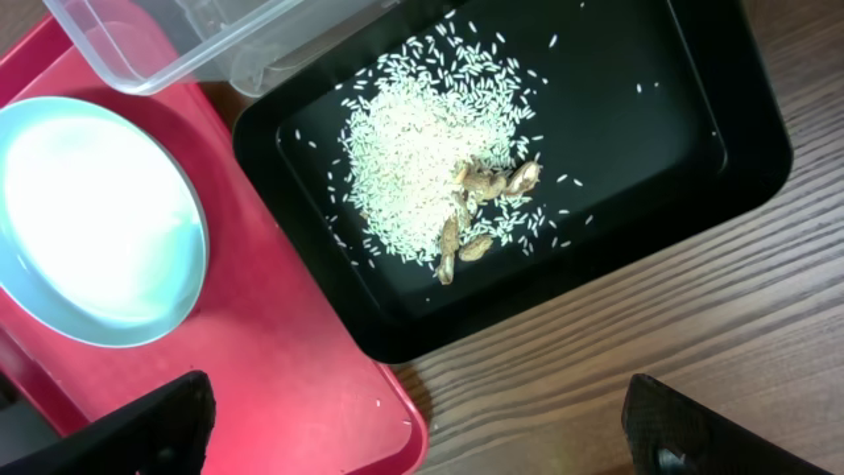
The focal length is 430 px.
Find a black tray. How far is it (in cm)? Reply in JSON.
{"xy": [675, 149], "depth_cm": 26.1}
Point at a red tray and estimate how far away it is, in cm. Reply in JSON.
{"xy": [318, 416], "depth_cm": 35.6}
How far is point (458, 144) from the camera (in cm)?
27.3
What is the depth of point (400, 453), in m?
0.357
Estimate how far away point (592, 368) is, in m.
0.314
